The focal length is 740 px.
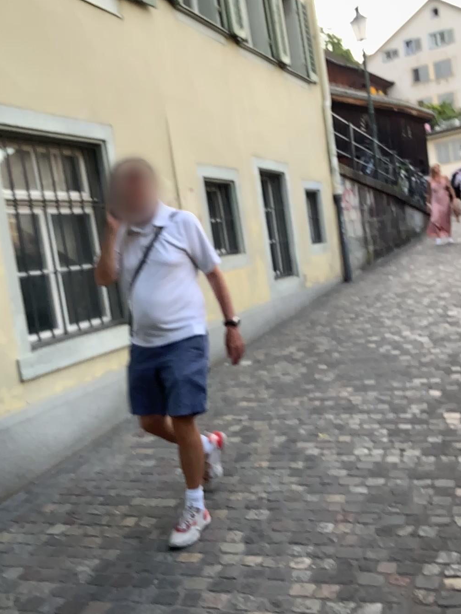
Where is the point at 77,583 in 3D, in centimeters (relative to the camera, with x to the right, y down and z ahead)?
(-63, 114, 310)

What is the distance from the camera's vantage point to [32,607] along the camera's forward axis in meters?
2.97

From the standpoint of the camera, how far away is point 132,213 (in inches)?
134

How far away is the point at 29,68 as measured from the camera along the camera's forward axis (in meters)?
4.87

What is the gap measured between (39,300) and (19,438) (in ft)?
2.98

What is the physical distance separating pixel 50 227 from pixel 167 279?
1.88m

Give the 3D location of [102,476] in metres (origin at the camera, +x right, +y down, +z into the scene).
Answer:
(-0.72, 0.96, 4.24)

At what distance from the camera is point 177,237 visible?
3.36 metres

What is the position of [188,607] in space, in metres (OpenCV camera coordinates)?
(-0.16, 1.12, 2.79)

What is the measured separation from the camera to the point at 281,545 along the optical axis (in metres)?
3.16

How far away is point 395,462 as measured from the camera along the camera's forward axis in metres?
3.87

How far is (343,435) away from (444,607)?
6.25 feet

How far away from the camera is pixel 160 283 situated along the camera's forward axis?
134 inches

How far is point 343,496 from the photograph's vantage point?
3547mm

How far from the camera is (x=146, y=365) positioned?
342cm
